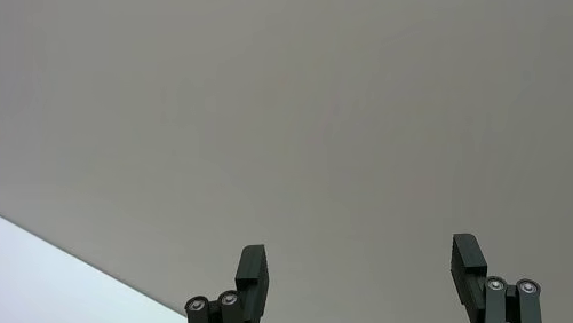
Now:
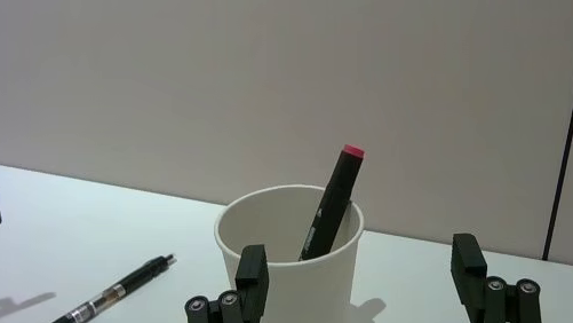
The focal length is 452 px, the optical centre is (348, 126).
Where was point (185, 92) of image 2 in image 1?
[237, 193]
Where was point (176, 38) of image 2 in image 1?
[243, 125]
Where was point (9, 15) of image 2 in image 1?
[67, 57]
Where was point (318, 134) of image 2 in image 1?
[400, 296]
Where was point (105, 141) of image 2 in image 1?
[128, 225]
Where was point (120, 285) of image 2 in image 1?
out of view
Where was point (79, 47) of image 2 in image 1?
[129, 109]
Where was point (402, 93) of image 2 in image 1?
[540, 274]
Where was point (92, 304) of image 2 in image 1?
out of view
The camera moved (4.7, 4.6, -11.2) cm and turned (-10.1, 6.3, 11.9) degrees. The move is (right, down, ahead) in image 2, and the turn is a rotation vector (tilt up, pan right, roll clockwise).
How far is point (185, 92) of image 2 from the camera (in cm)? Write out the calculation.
Same point in image 1: (237, 193)
Lens distortion: small
With the camera's turn undone = (237, 193) rotated by (10.1, -6.3, -11.9) degrees = (193, 141)
Parallax in y = 141 - 92 = 49 px
Pixels from centre = 141 - 126 = 15 px
Depth = (focal length * move down - pixels from centre * move ahead) / parallax = (452 * 4.6 - 15 * (-11.2)) / 49 = (2079.2 - (-168)) / 49 = 2247.2 / 49 = 45.9 cm
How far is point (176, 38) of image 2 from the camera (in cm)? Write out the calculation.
Same point in image 1: (243, 125)
Lens distortion: small
With the camera's turn undone = (243, 125) rotated by (10.1, -6.3, -11.9) degrees = (181, 72)
Parallax in y = 72 - 38 = 34 px
Pixels from centre = 72 - 126 = -54 px
Depth = (focal length * move down - pixels from centre * move ahead) / parallax = (452 * 4.6 - (-54) * (-11.2)) / 34 = (2079.2 - 604.8) / 34 = 1474.4 / 34 = 43.4 cm
